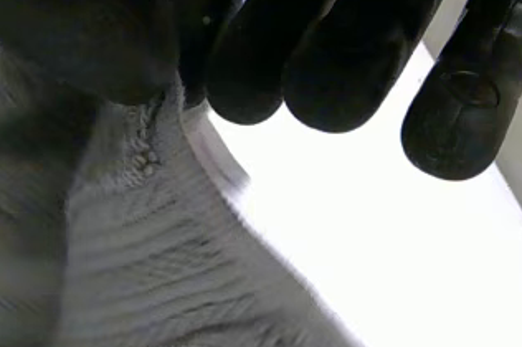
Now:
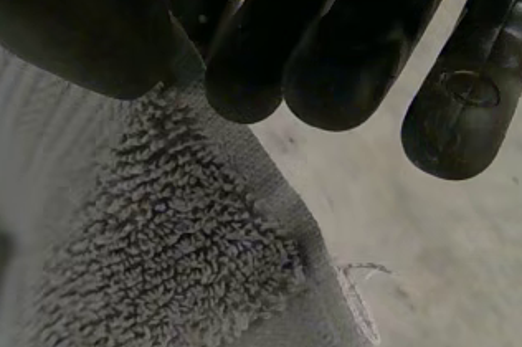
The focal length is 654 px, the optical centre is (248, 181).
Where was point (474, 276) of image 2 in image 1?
out of view
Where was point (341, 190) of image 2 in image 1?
out of view
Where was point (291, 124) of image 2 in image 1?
out of view
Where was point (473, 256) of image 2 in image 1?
out of view
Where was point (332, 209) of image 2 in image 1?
out of view
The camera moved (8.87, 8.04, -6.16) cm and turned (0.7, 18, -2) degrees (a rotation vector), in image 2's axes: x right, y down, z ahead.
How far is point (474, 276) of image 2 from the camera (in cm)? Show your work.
In image 1: out of view, so can't triangulate
Depth by eye ~ 64.9 cm
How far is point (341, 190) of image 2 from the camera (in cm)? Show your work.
In image 1: out of view, so can't triangulate
Depth by eye ~ 69.9 cm
